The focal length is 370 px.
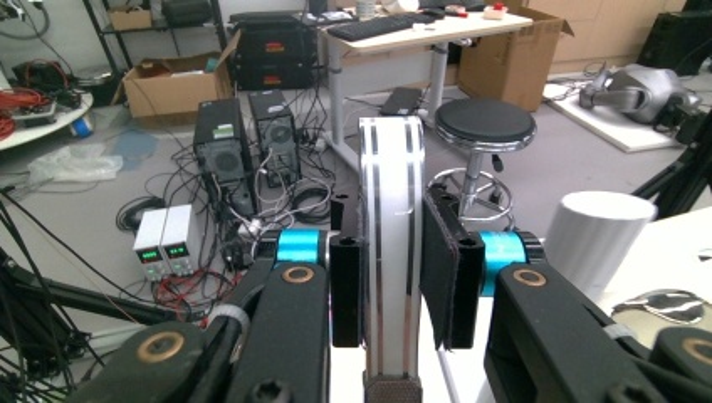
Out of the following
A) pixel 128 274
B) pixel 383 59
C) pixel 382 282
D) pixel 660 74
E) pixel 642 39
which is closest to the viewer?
pixel 382 282

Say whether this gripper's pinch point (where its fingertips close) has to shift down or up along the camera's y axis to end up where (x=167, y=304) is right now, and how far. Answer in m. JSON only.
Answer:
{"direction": "down", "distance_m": 0.319}

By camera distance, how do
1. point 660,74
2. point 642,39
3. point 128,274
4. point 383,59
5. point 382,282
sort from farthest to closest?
point 642,39
point 660,74
point 383,59
point 128,274
point 382,282

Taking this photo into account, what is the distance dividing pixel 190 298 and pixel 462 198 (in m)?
1.017

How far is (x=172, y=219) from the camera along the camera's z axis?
1288 mm

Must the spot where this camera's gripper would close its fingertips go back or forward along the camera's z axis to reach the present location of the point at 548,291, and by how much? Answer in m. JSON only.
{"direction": "back", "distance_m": 0.049}

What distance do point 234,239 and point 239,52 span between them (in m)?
1.549

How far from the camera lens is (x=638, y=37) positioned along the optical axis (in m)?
2.670

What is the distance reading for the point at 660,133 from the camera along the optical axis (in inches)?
75.65

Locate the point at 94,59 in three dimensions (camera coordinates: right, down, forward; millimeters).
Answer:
(-1761, -957, 2434)

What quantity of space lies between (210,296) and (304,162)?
0.828m

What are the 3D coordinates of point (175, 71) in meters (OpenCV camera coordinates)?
(-1.099, -0.792, 2.202)

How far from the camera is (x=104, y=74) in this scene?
2.424 m

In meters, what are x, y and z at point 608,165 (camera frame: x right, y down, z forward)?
(1.230, -0.177, 1.764)

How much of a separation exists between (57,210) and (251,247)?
39.72 inches

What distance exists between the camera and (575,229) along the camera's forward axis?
9.4cm

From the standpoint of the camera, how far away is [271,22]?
2.316m

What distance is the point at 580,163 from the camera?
177.9 centimetres

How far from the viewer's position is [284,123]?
59.10 inches

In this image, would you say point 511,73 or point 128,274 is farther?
point 511,73

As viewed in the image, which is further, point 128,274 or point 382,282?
point 128,274

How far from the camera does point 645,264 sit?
439mm

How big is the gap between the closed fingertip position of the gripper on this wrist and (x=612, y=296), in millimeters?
394

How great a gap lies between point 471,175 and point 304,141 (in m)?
0.956

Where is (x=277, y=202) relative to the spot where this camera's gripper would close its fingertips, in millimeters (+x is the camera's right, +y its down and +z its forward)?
(-343, -4, 1439)

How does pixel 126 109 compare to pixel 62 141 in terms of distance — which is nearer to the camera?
pixel 62 141

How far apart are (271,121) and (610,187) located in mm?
1517
